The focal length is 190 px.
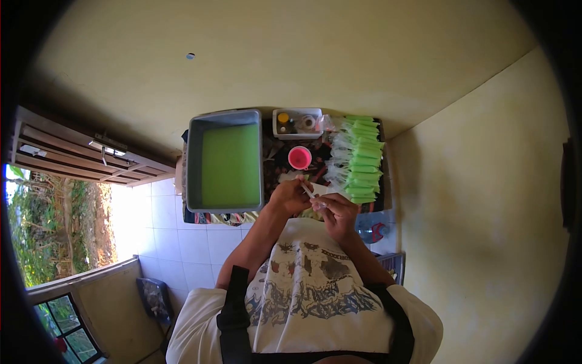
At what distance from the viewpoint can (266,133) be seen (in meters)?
0.799

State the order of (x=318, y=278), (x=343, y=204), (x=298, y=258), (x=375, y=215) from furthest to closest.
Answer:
(x=375, y=215) → (x=343, y=204) → (x=298, y=258) → (x=318, y=278)

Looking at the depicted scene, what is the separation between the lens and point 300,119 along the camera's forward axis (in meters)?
0.774

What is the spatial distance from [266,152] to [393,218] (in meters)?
1.002

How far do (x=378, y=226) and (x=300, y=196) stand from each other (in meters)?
0.768

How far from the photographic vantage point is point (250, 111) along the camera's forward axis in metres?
0.694

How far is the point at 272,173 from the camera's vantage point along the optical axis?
76.9 cm

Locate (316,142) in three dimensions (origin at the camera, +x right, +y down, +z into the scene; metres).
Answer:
(0.107, -0.179, 0.795)

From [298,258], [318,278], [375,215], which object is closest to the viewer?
[318,278]

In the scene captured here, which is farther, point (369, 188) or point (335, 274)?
point (369, 188)

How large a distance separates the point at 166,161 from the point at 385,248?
1.727 metres

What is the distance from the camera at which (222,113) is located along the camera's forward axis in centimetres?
68.6

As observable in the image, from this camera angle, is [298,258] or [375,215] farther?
[375,215]

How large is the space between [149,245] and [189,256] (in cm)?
49.2

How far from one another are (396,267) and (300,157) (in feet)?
3.531

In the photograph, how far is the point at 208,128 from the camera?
74.1cm

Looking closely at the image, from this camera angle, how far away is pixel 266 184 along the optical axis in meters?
0.764

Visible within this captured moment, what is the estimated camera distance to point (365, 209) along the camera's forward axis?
79.1 centimetres

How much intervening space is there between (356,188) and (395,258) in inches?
31.79

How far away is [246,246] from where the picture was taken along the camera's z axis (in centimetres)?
40.0

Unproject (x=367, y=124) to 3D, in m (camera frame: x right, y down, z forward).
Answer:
(0.346, -0.272, 0.778)

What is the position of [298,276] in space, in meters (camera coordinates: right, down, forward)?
(0.010, 0.158, 0.293)
